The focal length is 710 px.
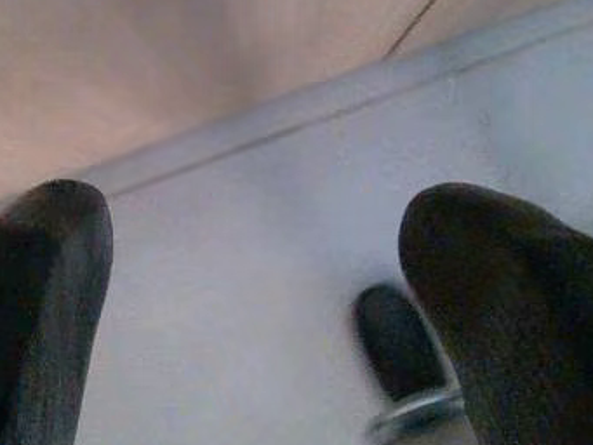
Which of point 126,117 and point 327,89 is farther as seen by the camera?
point 327,89

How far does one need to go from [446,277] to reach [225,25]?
26.9 cm

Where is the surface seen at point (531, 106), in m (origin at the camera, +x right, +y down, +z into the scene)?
(0.217, -0.109, 0.678)

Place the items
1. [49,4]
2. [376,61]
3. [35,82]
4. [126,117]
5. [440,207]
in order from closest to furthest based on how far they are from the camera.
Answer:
[440,207], [49,4], [35,82], [126,117], [376,61]

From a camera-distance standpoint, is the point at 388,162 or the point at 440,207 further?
the point at 388,162

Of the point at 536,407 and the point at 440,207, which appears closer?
the point at 536,407

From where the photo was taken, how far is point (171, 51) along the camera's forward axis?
35.0 cm

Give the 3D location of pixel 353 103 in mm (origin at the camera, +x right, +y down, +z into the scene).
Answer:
(52, -113, 665)

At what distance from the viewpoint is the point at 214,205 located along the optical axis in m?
0.663

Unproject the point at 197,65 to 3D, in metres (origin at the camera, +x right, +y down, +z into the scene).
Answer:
(-0.059, -0.093, 0.404)

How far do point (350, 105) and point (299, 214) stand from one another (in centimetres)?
11.3

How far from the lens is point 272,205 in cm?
66.7

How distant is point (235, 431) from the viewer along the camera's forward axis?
0.676 meters

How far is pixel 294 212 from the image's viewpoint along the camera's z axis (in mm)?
669

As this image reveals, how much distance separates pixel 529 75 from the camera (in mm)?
676

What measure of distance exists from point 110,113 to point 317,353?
1.076ft

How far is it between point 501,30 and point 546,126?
0.324 ft

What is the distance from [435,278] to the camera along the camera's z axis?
99 mm

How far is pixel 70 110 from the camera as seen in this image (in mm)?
405

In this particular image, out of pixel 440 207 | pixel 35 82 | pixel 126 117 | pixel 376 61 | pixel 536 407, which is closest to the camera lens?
pixel 536 407

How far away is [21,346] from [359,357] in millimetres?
635

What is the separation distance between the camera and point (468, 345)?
0.091 metres

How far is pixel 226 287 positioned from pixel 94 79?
13.73 inches
